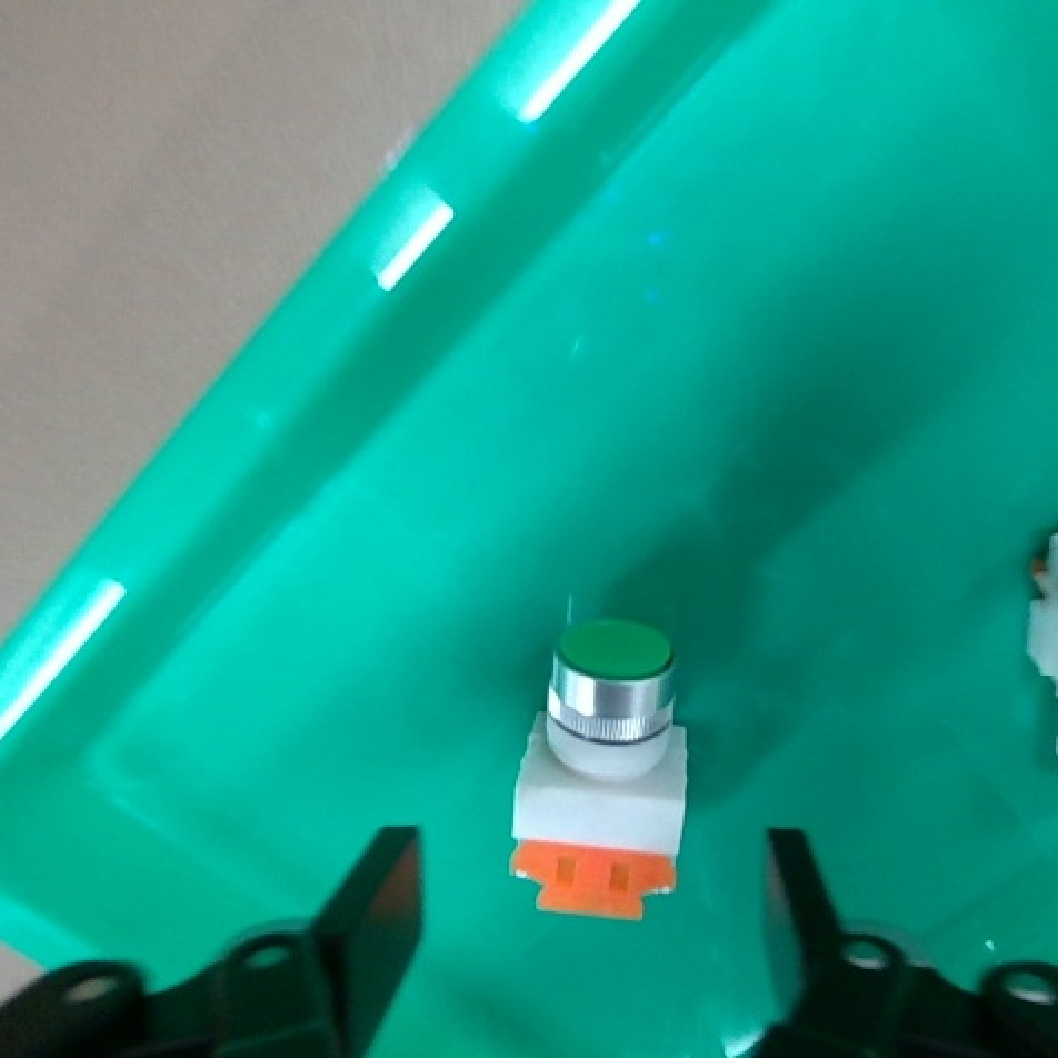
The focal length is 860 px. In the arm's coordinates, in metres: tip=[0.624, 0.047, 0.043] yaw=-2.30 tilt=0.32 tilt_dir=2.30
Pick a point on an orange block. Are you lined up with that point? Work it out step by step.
Orange block: pixel (583, 879)
Where the gripper would land: (601, 794)
Error right in the picture ≈ -0.005 m
Error up in the picture ≈ -0.022 m
Picture right, in the arm's axes = (cos(yaw), sin(yaw)) = (cos(-2.30), sin(-2.30)) = (-0.666, -0.746)
Picture up, in the arm's axes = (-sin(yaw), cos(yaw)) = (0.746, -0.666)
Move = error right × picture right + error up × picture up = -0.005 × (-0.666, -0.746) + (-0.022) × (0.746, -0.666) = (-0.013, 0.018) m
Target = tip + move = (0.624, 0.047) + (-0.013, 0.018) = (0.611, 0.065) m
Length of the move = √((-0.013)² + 0.018²) = 0.022 m
Lined up (within 0.02 m)? 0.022 ≥ 0.02, so no
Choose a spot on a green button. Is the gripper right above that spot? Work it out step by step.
Green button: pixel (612, 650)
Where the gripper would land: (601, 794)
Error right in the picture ≈ 0.002 m
Error up in the picture ≈ 0.027 m
Picture right, in the arm's axes = (cos(yaw), sin(yaw)) = (cos(-2.30), sin(-2.30)) = (-0.666, -0.746)
Picture up, in the arm's axes = (-sin(yaw), cos(yaw)) = (0.746, -0.666)
Move = error right × picture right + error up × picture up = 0.002 × (-0.666, -0.746) + 0.027 × (0.746, -0.666) = (0.019, -0.019) m
Target = tip + move = (0.624, 0.047) + (0.019, -0.019) = (0.643, 0.028) m
Length of the move = √(0.019² + (-0.019)²) = 0.027 m
Lined up (within 0.02 m)? 0.027 ≥ 0.02, so no
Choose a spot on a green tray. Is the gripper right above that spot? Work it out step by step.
Green tray: pixel (741, 332)
Where the gripper would land: (601, 794)
Error right in the picture ≈ 0.031 m
Error up in the picture ≈ 0.092 m
Picture right, in the arm's axes = (cos(yaw), sin(yaw)) = (cos(-2.30), sin(-2.30)) = (-0.666, -0.746)
Picture up, in the arm's axes = (-sin(yaw), cos(yaw)) = (0.746, -0.666)
Move = error right × picture right + error up × picture up = 0.031 × (-0.666, -0.746) + 0.092 × (0.746, -0.666) = (0.048, -0.084) m
Target = tip + move = (0.624, 0.047) + (0.048, -0.084) = (0.672, -0.037) m
Length of the move = √(0.048² + (-0.084)²) = 0.097 m
Lined up (within 0.02 m)? 0.097 ≥ 0.02, so no
